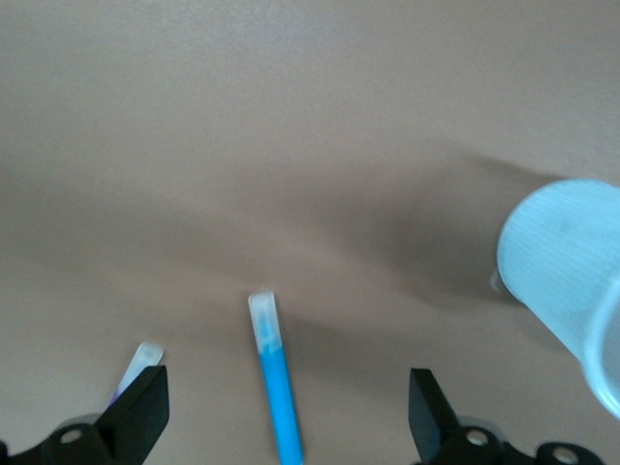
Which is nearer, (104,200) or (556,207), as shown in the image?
(556,207)

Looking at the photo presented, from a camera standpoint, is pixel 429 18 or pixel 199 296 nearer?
pixel 429 18

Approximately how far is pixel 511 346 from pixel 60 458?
23.4 centimetres

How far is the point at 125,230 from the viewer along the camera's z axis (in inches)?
9.24

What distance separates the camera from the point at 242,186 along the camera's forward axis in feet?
0.737

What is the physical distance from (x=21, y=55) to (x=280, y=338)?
0.673 feet

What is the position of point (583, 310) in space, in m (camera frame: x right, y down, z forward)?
(0.101, 0.029, 0.147)

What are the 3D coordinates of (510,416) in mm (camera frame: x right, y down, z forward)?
(129, 119, 260)

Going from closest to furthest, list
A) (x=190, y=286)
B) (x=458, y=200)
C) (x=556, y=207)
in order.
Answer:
(x=556, y=207) < (x=458, y=200) < (x=190, y=286)

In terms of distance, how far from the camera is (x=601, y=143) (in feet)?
0.681

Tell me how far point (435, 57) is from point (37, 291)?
26.1cm

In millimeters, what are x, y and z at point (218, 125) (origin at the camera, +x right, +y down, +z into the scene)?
(-48, -56, 216)

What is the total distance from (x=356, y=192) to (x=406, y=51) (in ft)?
0.246

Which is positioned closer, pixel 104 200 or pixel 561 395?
pixel 104 200

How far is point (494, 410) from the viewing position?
25.9 centimetres

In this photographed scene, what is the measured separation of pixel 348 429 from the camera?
268 millimetres

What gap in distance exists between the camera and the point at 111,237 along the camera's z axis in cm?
23.6

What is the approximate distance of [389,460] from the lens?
0.898 feet

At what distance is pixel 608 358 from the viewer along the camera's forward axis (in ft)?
0.479

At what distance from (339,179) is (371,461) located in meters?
0.192

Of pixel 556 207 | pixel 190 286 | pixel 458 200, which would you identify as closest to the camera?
pixel 556 207

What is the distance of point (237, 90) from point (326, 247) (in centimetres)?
9.6

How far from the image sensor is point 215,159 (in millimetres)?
221
